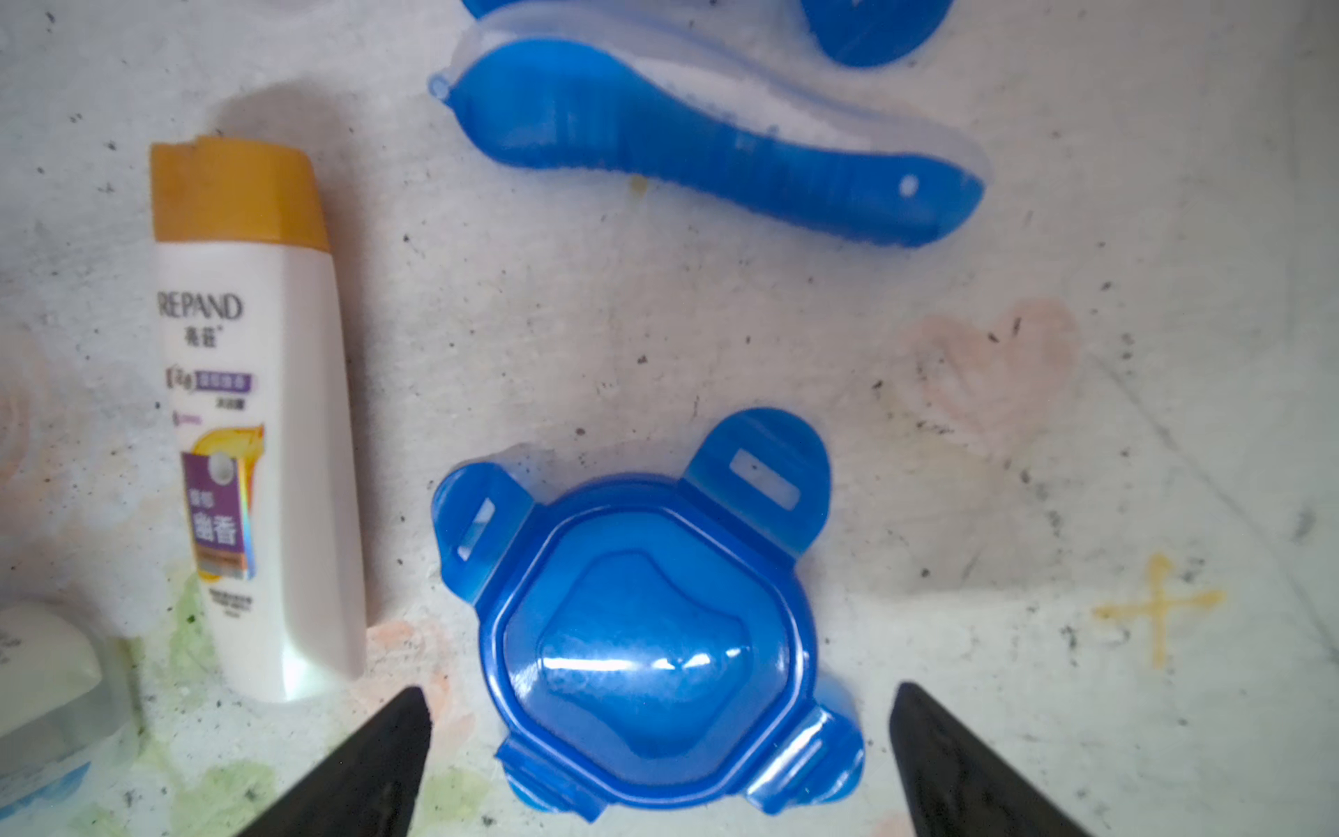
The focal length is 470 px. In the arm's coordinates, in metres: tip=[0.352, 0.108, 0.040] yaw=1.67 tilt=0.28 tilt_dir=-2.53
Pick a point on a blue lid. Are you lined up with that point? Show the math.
Blue lid: pixel (646, 623)
Spot straight below the gripper: (672, 633)
Error right in the picture ~ -0.007 m
Error up in the picture ~ 0.002 m
Picture right, in the arm's axes = (cos(yaw), sin(yaw)) = (cos(1.67), sin(1.67)) = (-0.099, 0.995)
Picture up, in the arm's axes = (-sin(yaw), cos(yaw)) = (-0.995, -0.099)
Move = error right * picture right + error up * picture up = -0.007 * (-0.099, 0.995) + 0.002 * (-0.995, -0.099) = (-0.001, -0.007) m
Goal = tip + move = (0.352, 0.108) + (-0.001, -0.007) = (0.351, 0.101) m
Distance to move = sqrt((-0.001)**2 + (-0.007)**2) = 0.007 m
Lined up (within 0.02 m)? 0.007 < 0.02, so yes
